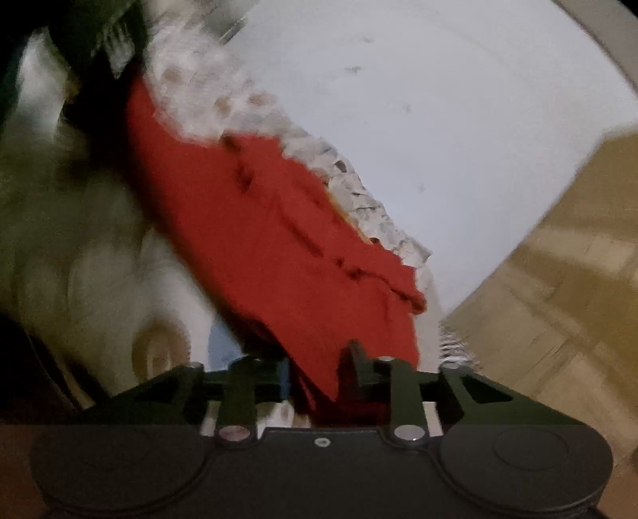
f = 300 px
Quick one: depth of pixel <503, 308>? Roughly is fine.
About 1123 millimetres.
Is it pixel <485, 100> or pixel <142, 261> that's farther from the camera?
Pixel <485, 100>.
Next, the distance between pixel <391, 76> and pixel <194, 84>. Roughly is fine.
About 1298 millimetres.
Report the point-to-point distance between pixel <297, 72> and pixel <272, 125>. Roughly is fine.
About 1164 millimetres.
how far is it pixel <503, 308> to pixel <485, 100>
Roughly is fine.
About 1177 millimetres.
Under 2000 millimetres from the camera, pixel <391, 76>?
Yes.
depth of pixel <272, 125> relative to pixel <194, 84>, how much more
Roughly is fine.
About 144 millimetres.
